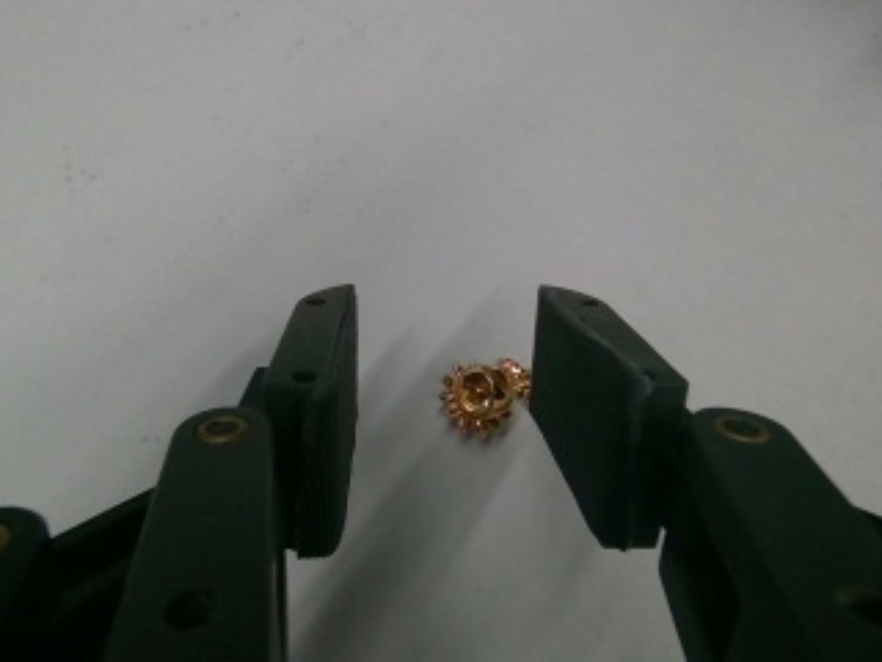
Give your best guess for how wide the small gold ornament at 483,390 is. 1.7 cm
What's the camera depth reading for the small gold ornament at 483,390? 11.7 cm
